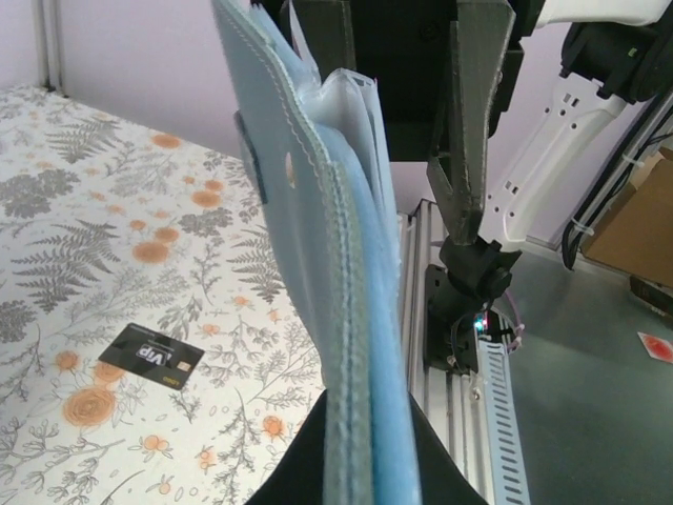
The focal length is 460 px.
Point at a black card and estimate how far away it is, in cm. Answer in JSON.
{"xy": [145, 352], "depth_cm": 45.6}
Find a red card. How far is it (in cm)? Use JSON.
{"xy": [668, 351], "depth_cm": 74.0}
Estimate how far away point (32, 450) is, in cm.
35.8
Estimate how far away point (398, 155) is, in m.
0.196
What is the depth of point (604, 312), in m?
0.777
